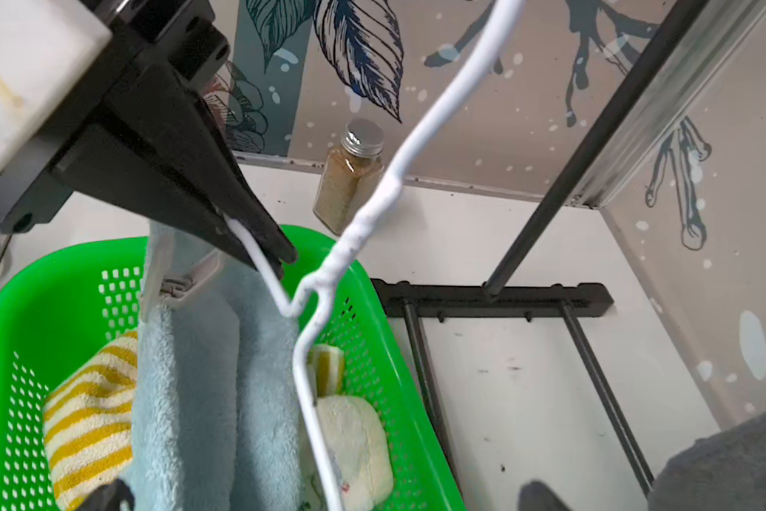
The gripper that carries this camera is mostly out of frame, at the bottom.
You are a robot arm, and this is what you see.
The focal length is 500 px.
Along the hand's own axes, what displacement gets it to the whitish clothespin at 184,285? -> The gripper should go 6.6 cm left, 4.0 cm down and 13.4 cm forward.
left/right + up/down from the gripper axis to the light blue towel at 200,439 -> To center the light blue towel at 200,439 on the tool axis, the gripper moves 6.2 cm left and 11.1 cm down.
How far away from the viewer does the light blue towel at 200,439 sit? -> 24.6 cm.
